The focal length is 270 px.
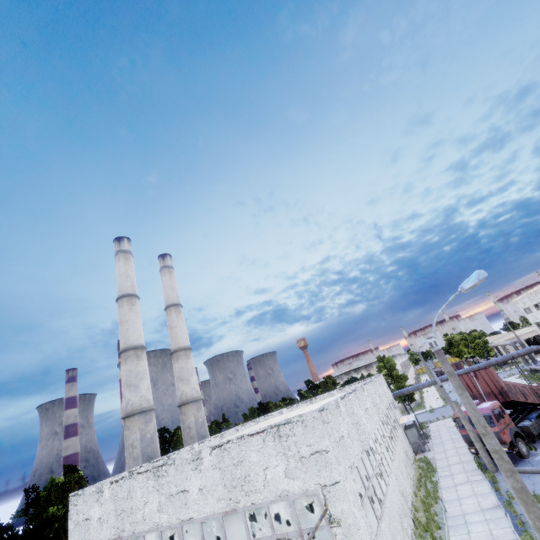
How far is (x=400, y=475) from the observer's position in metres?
18.7

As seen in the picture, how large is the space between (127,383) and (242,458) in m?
18.3

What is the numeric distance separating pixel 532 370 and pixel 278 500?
5374cm

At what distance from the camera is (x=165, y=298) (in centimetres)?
3719

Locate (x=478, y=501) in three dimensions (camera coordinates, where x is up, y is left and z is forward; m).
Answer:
(-13.91, -12.54, 16.22)

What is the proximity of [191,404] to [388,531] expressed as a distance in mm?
23698

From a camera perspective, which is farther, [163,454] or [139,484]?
[163,454]

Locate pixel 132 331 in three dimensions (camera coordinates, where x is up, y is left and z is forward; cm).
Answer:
(-653, 1472, 2881)

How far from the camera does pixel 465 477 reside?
19.4 m

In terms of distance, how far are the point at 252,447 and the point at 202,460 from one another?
10.3ft

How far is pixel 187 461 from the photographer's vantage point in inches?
566

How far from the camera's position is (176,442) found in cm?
3331

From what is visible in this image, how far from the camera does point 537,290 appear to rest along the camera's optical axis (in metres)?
38.5

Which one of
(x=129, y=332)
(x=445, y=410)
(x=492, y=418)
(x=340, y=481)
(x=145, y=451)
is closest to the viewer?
(x=340, y=481)

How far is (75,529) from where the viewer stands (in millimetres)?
16688

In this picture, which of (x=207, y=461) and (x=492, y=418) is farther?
(x=492, y=418)

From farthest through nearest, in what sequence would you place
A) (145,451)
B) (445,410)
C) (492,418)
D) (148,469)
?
1. (445,410)
2. (145,451)
3. (492,418)
4. (148,469)

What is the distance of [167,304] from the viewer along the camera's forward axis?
36.7 m

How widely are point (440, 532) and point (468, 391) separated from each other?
1273cm

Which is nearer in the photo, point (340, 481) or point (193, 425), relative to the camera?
point (340, 481)

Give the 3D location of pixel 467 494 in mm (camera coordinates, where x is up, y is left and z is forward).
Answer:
(-14418, -12687, 17312)

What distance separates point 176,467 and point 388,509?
11184mm

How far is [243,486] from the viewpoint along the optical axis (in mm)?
12688
